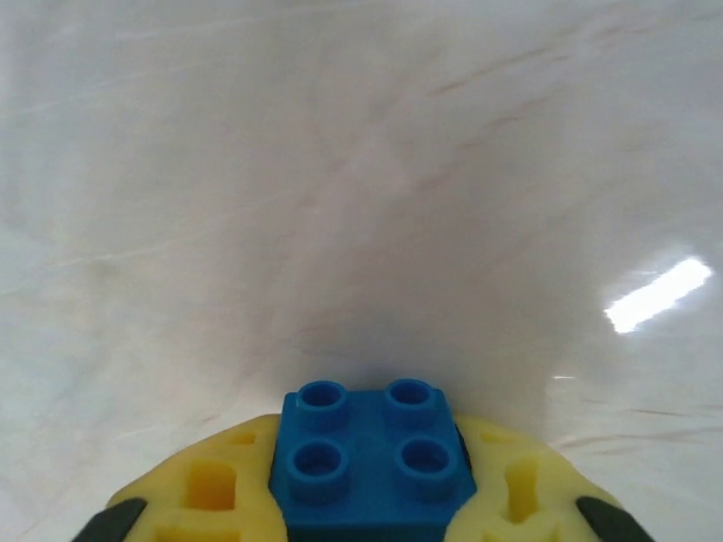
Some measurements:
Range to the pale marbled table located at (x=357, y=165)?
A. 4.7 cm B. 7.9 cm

B.

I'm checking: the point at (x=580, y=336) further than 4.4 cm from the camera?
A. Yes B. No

A.

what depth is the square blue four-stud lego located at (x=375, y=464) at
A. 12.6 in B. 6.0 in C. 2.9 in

C.

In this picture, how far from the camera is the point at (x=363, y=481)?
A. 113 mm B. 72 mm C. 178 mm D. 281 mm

B.

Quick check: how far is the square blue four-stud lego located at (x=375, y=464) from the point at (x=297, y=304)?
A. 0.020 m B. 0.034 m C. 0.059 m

B.

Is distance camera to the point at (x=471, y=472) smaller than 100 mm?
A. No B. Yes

B.

